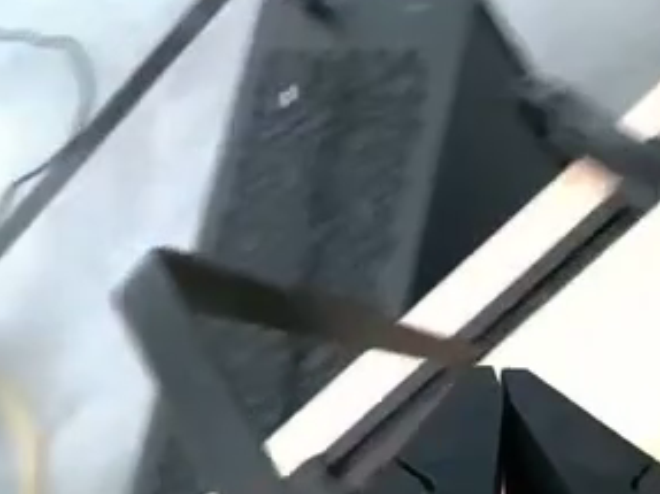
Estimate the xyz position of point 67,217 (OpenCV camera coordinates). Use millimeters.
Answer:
(-552, -62, 1675)

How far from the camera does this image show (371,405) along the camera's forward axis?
0.812ft

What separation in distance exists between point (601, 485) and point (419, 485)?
17mm

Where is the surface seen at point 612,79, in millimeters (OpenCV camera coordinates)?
(456, -270, 1157)

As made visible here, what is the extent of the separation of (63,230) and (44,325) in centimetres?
20.8

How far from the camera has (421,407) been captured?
0.789ft

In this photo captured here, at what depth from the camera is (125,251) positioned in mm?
1545

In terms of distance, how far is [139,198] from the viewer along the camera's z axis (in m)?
1.578

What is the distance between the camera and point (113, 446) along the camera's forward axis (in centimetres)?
138.4

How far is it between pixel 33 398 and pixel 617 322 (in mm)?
1521

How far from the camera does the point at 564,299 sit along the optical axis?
8.09 inches

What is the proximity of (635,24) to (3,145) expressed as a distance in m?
1.470

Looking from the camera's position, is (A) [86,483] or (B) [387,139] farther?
(A) [86,483]

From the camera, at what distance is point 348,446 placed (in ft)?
0.820

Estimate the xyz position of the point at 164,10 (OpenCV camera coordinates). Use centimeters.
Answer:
(-36.8, -53.6, 176.5)

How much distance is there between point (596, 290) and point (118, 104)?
1656 millimetres

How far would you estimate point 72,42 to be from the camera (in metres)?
1.914

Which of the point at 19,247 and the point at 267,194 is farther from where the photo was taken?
the point at 19,247

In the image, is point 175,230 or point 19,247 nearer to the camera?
point 175,230

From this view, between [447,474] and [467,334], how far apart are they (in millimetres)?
168

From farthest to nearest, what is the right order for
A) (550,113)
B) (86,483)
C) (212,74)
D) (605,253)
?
(212,74) > (86,483) > (550,113) > (605,253)

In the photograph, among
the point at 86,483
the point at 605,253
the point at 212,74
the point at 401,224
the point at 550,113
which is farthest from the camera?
the point at 212,74

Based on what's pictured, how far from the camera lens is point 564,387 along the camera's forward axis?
0.646 feet
